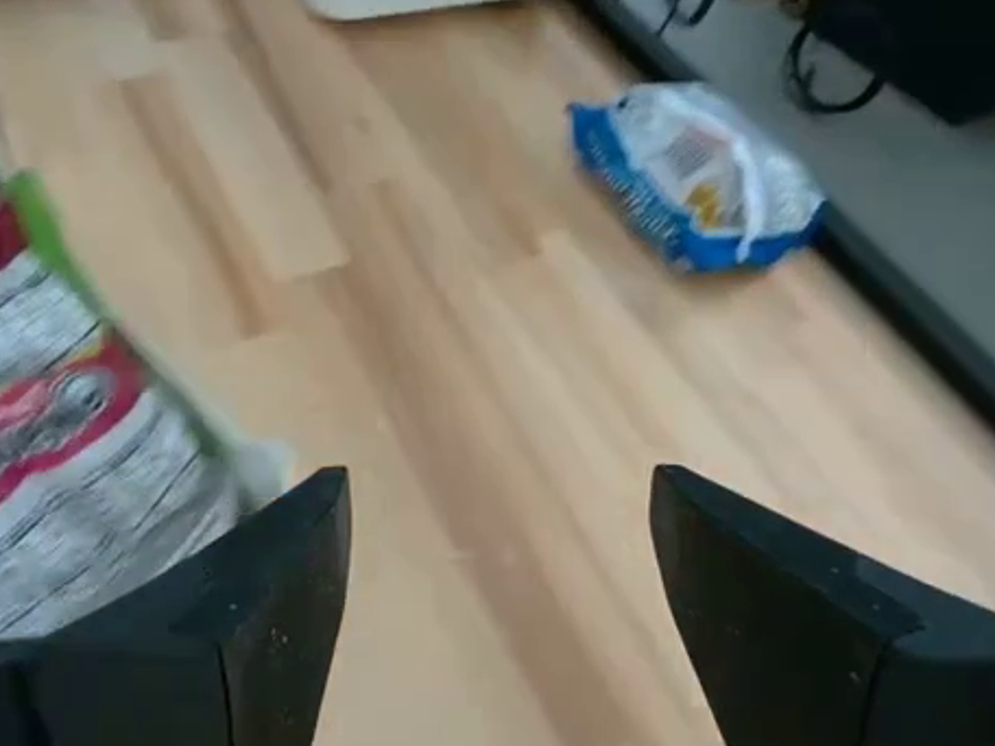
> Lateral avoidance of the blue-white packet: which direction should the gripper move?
Left
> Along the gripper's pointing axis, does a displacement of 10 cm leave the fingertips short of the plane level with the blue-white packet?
Yes
